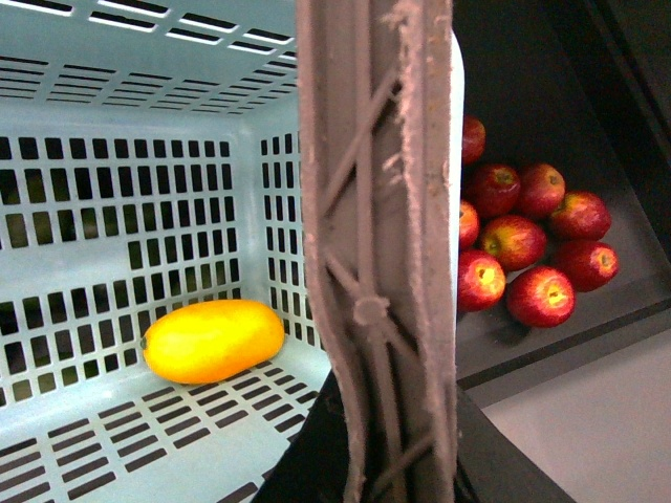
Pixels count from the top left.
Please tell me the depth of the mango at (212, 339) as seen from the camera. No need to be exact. Approx. 30 centimetres.
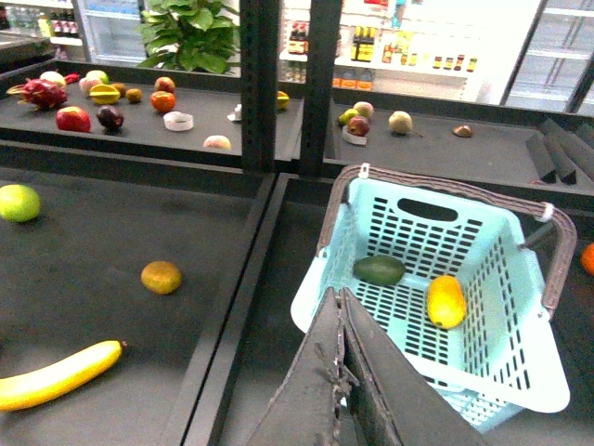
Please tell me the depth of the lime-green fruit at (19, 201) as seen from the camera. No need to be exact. Approx. 79 centimetres.
